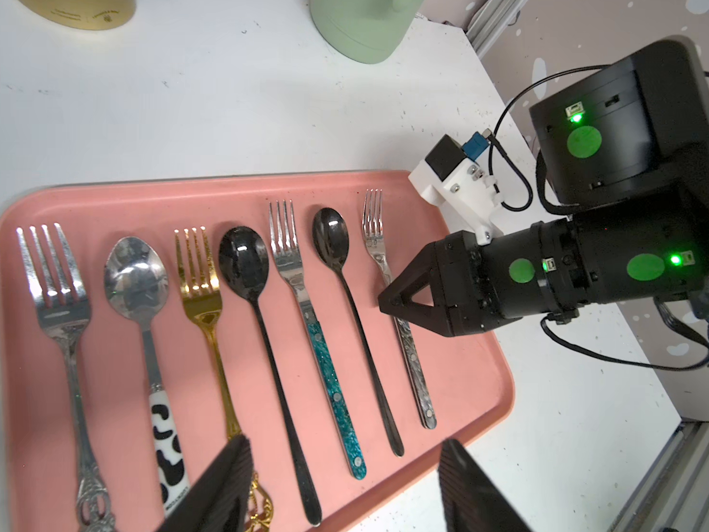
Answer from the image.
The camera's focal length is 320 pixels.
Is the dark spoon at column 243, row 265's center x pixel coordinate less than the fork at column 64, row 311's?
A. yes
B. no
B
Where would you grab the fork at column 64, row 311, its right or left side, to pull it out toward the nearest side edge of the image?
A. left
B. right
A
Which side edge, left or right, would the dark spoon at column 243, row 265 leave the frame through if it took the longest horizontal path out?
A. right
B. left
A
